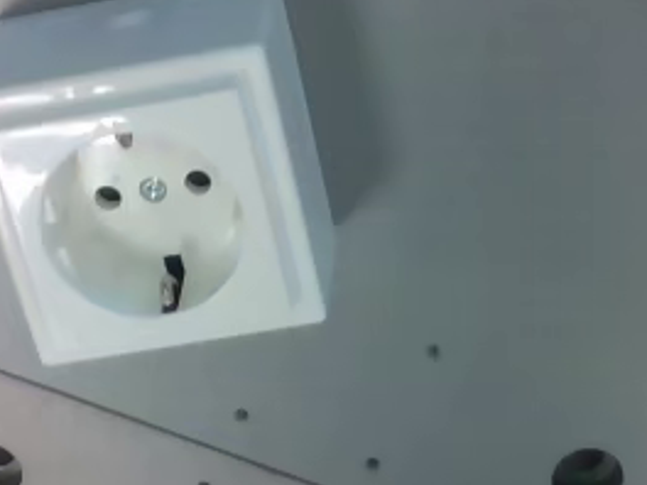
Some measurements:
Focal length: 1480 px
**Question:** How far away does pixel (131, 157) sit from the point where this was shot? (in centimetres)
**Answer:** 30.3

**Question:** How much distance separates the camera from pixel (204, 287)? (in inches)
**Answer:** 11.9

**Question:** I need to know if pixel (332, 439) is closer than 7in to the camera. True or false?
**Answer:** False.

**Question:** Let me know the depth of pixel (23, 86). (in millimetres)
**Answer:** 287

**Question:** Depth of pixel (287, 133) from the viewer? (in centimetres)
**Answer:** 29.4

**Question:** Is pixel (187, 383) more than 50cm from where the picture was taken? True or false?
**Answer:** False.

